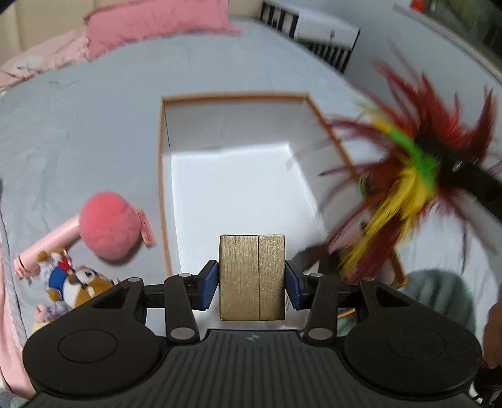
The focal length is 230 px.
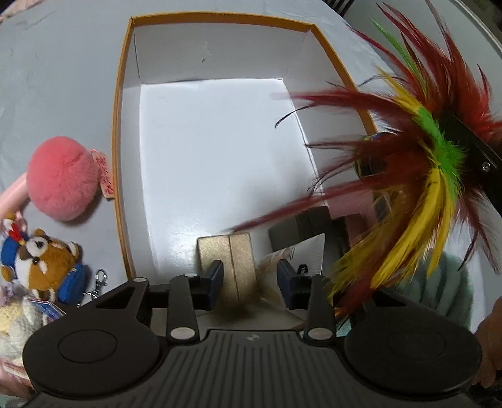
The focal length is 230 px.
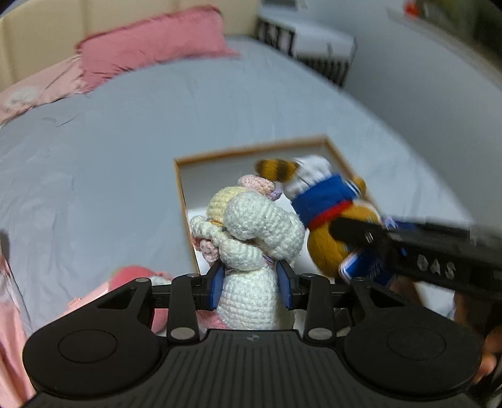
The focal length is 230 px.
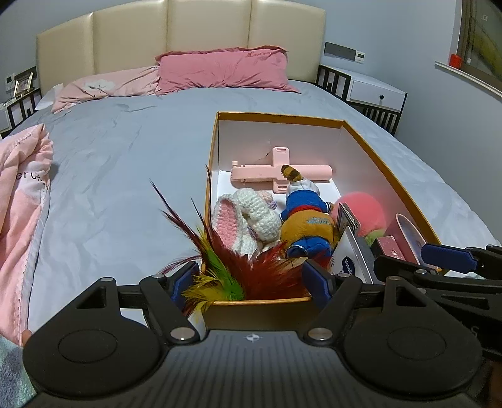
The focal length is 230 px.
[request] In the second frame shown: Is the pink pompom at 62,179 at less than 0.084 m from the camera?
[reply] No
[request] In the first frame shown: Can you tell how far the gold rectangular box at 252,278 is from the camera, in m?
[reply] Roughly 0.138 m from the viewpoint.
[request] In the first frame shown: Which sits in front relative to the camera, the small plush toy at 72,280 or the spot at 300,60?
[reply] The small plush toy at 72,280, it seems.
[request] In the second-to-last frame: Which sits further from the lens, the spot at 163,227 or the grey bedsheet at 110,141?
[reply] The grey bedsheet at 110,141 is the more distant one.
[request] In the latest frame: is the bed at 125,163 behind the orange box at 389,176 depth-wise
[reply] Yes
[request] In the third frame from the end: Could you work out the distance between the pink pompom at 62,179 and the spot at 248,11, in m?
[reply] The distance is about 0.522 m.
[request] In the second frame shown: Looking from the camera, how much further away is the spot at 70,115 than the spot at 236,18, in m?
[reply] Depth difference is 0.041 m.
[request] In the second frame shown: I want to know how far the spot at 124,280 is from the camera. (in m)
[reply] 0.210 m, roughly.
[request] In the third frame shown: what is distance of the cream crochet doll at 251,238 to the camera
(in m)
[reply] It's about 0.131 m away.
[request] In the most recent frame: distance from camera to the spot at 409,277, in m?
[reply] Depth: 0.120 m.
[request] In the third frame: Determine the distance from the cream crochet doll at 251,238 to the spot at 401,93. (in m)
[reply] Approximately 1.439 m.
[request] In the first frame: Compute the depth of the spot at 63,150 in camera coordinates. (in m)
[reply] About 0.361 m.
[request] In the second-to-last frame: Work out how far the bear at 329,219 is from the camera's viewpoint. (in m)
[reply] Depth: 0.179 m.
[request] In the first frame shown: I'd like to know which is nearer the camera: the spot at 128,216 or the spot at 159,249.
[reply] The spot at 128,216 is the nearer one.
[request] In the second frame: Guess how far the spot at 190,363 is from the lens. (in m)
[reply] Roughly 0.048 m from the viewpoint.
